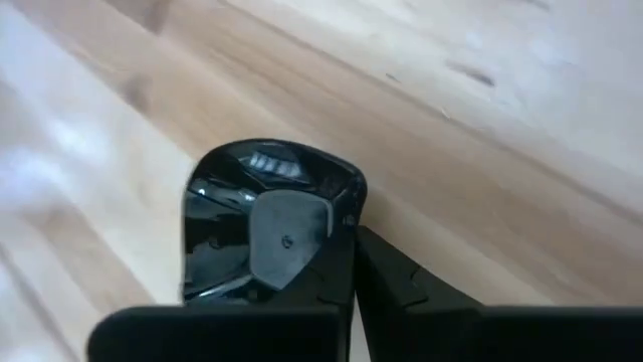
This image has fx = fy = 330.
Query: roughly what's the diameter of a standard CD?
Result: About 12 cm
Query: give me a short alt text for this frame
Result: Wrist-camera view of a gripper at work
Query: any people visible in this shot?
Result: No, nobody in view
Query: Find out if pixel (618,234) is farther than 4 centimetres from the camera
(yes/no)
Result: yes
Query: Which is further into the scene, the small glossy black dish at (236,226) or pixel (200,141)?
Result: pixel (200,141)
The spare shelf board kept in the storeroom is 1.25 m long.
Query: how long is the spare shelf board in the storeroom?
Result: The spare shelf board is 1.25 m long.
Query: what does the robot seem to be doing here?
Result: Apparently picking up or placing an item
